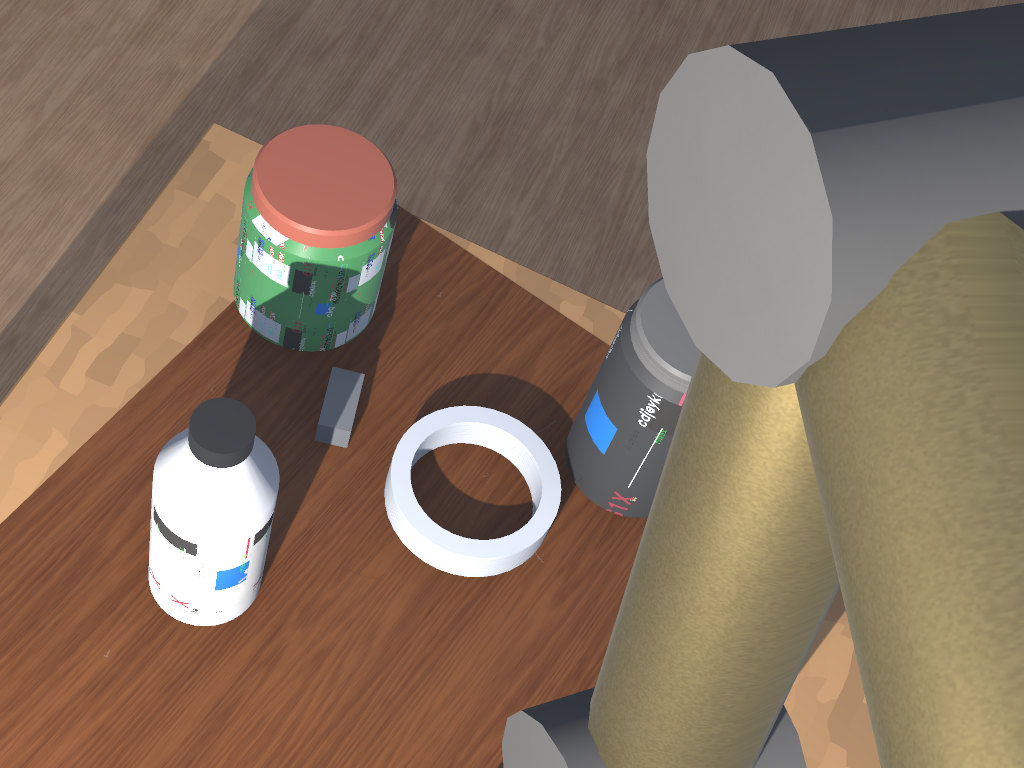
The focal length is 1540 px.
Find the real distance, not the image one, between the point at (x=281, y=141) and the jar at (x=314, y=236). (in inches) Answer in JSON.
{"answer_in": 2.5}
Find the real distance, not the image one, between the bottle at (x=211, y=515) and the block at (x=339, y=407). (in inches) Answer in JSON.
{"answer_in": 6.9}
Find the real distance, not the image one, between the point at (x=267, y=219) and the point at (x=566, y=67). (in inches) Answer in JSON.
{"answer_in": 59.9}
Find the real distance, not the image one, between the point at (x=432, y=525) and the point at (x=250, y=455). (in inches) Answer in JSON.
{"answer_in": 6.2}
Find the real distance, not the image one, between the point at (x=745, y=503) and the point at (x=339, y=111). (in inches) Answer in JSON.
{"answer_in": 70.0}
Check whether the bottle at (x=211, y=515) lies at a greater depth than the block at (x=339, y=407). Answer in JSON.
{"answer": false}
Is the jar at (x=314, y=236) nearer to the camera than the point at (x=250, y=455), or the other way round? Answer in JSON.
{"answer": "point at (x=250, y=455)"}
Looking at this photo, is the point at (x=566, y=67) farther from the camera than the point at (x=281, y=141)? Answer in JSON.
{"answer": true}
